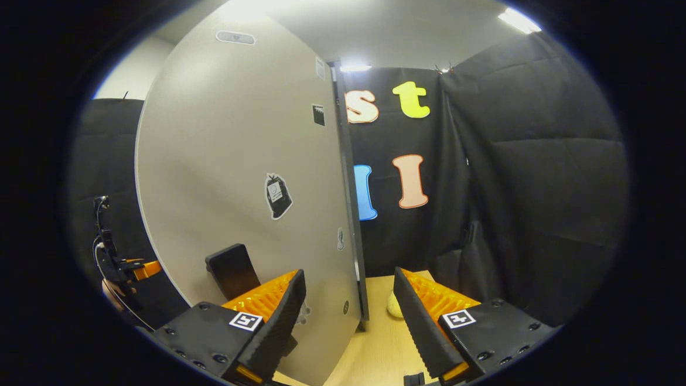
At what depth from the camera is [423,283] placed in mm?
109

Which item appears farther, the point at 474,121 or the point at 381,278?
the point at 381,278

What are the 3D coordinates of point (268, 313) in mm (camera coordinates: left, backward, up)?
(42, -78, -76)

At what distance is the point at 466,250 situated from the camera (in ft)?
2.692

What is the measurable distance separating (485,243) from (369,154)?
806 millimetres

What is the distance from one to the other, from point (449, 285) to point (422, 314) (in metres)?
1.115

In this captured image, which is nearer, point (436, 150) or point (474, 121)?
point (474, 121)

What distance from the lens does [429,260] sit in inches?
38.68

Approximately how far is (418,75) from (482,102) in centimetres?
47.4

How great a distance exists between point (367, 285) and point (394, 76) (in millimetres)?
1331

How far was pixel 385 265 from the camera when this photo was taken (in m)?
0.990

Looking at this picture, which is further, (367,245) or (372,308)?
(367,245)

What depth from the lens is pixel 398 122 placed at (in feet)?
3.007

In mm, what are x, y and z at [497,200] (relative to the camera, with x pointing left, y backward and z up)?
(-690, -631, -35)

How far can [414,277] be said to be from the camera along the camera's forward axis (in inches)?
4.70

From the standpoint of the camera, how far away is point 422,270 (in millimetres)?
997

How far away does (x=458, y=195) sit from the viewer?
0.865 m
